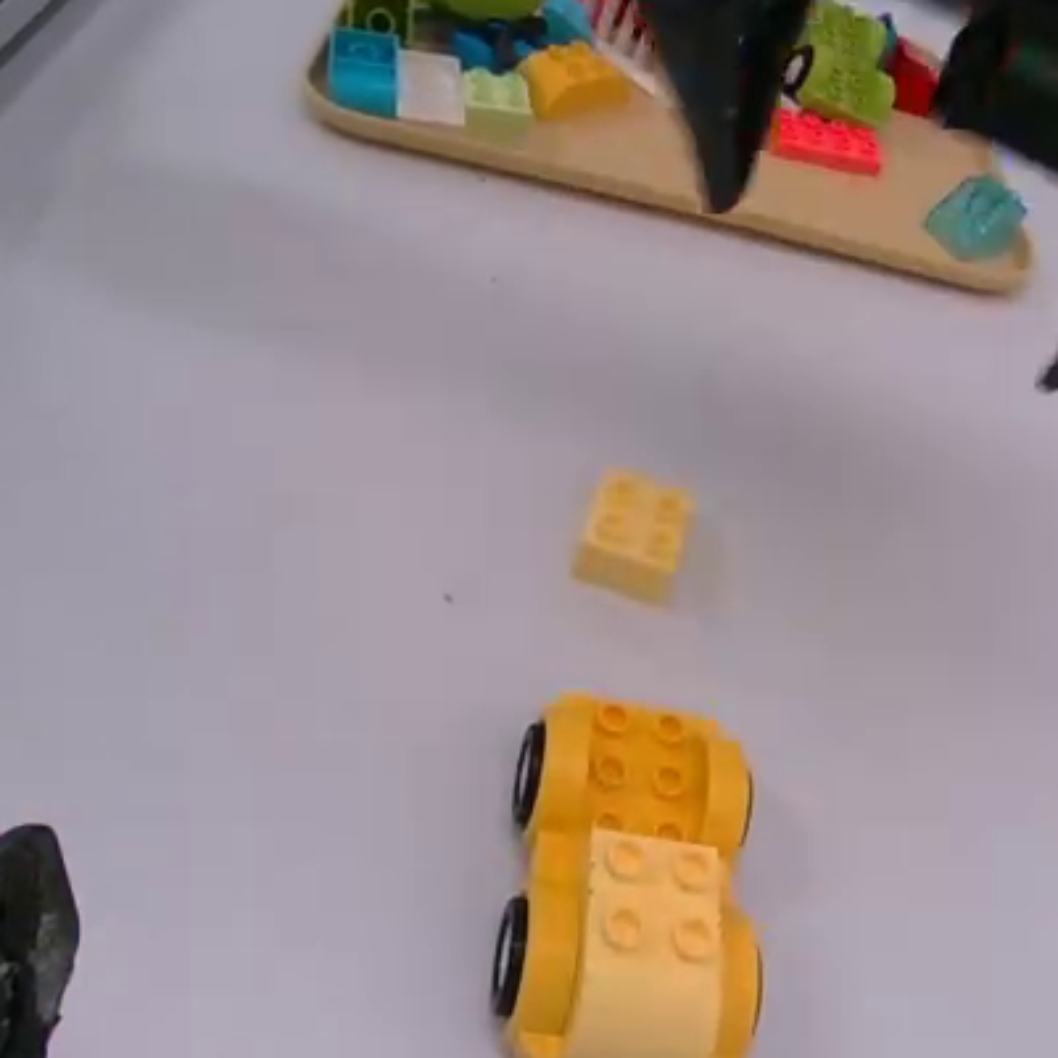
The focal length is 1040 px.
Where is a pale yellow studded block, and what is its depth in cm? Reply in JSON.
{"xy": [650, 977], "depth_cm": 22.3}
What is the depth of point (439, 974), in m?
0.25
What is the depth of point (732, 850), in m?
0.27
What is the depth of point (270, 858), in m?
0.26
